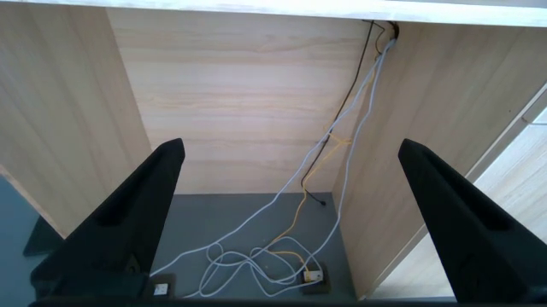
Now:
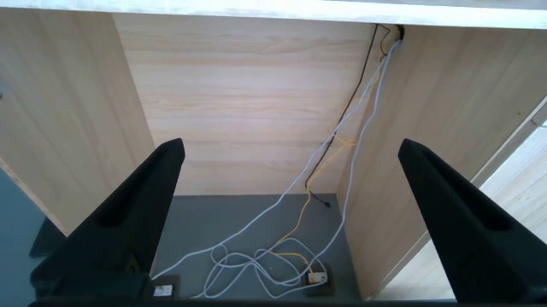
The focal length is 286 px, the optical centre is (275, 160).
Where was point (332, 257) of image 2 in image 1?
[327, 255]
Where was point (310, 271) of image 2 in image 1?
[306, 270]
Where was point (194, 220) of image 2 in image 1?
[190, 219]
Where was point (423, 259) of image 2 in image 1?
[417, 257]
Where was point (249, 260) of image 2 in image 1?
[244, 259]
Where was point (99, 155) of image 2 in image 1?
[93, 153]
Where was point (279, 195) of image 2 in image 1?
[275, 194]
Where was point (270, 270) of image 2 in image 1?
[266, 269]
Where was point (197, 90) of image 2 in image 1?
[192, 88]
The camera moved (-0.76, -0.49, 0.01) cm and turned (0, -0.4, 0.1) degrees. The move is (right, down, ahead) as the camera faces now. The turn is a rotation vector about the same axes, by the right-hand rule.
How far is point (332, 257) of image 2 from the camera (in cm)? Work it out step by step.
Same point in image 1: (327, 255)
Lens distortion: small
Corrected for the turn = (327, 255) rotated by (0, 0.4, -0.1) degrees = (329, 255)
Disparity in x = 329 - 332 = -3 px, too small to triangulate
Depth by eye ≈ 114.9 cm
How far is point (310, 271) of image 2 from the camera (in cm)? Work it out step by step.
Same point in image 1: (306, 270)
Lens distortion: small
Corrected for the turn = (306, 270) rotated by (0, 0.4, -0.1) degrees = (308, 270)
Disparity in x = 308 - 310 = -2 px, too small to triangulate
Depth by eye ≈ 110.2 cm
